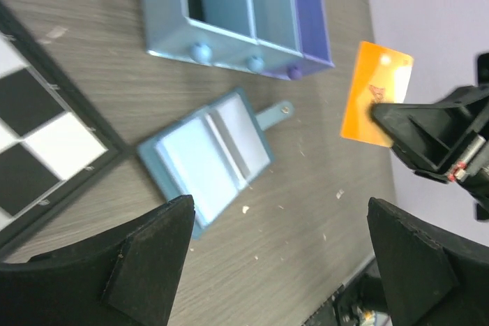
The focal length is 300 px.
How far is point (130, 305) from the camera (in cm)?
8.8
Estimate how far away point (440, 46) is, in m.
0.670
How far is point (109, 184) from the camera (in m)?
0.247
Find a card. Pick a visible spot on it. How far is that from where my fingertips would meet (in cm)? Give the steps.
Where the fingertips would meet: pixel (278, 202), depth: about 14.9 cm
Card: pixel (382, 65), depth: about 26.6 cm
Ahead = object depth - fingertip depth = 26.6 - 14.9 = 11.7 cm
Right of the fingertips: about 8.9 cm
Down from the fingertips: about -10.7 cm
Total distance = sqrt(ahead^2 + right^2 + down^2) = sqrt(11.7^2 + 8.9^2 + (-10.7)^2) = 18.2 cm
